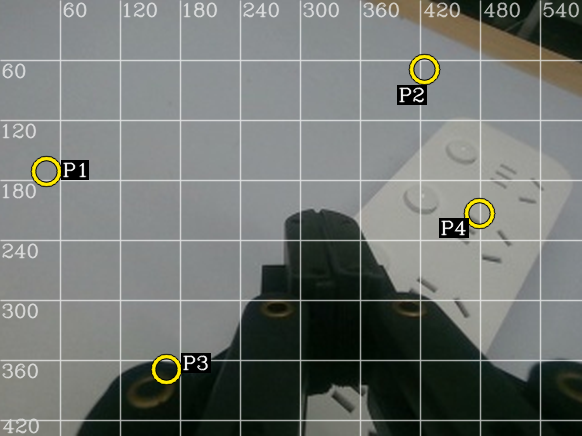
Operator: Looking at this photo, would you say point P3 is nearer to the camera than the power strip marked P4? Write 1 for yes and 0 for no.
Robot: 1
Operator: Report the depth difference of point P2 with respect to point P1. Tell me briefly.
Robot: Approximately 10.4 centimeters.
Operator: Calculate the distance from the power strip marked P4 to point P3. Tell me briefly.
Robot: Looks like 15.9 centimeters.
